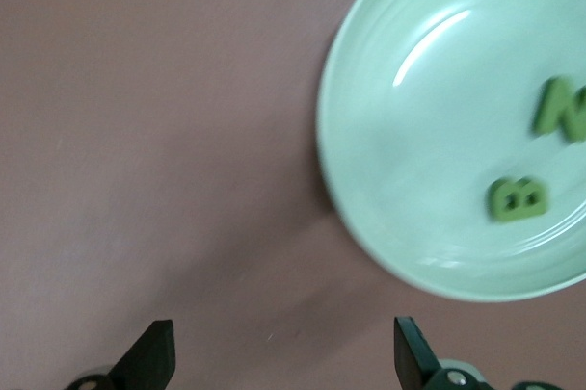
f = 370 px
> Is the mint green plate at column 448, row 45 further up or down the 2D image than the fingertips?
Up
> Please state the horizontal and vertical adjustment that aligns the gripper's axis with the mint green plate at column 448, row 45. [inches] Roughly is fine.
Right by 3 in, up by 5 in
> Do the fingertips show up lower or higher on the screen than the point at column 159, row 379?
Higher
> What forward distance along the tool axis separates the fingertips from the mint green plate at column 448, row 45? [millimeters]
49 mm
